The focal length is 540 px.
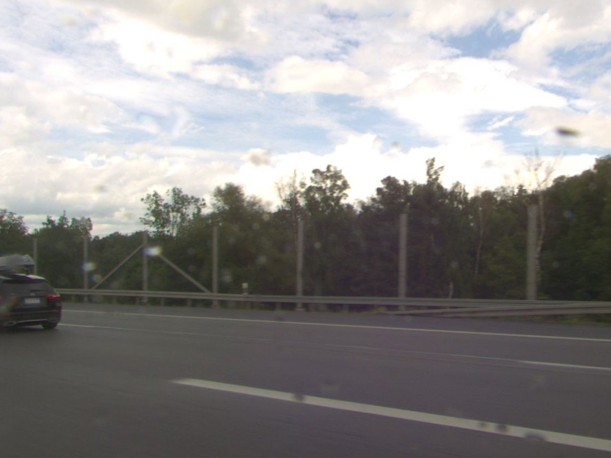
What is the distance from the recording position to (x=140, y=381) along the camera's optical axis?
7665 mm

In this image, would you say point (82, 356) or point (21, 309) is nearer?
point (82, 356)

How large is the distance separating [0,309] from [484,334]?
12.1m

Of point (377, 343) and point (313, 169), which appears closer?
point (377, 343)

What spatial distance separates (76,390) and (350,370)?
11.9 feet

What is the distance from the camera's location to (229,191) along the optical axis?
6154cm

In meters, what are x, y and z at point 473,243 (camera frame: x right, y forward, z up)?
(22.79, 70.81, -1.78)

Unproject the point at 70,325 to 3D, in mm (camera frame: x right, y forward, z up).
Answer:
(-6266, 15685, -2549)

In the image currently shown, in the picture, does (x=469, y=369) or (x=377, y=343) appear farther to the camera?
(x=377, y=343)

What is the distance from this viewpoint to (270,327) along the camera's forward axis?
14.8m

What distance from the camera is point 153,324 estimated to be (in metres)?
16.6

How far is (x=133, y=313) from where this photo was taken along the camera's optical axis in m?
21.1

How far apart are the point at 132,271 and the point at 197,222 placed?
2723cm

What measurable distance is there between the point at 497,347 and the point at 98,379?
22.7 feet

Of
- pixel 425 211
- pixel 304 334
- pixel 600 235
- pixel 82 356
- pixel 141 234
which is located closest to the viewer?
pixel 82 356

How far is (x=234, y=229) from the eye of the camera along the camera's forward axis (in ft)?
193

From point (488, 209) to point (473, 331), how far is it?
51.0m

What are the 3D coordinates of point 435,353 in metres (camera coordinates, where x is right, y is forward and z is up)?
(2.38, 9.60, -2.19)

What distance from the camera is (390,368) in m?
8.14

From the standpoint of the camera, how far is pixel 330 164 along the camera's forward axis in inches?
2640

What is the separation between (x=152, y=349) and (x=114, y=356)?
2.79 ft

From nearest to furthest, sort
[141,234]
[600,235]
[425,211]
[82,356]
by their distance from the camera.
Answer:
[82,356] < [141,234] < [600,235] < [425,211]

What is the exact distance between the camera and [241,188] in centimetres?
6125
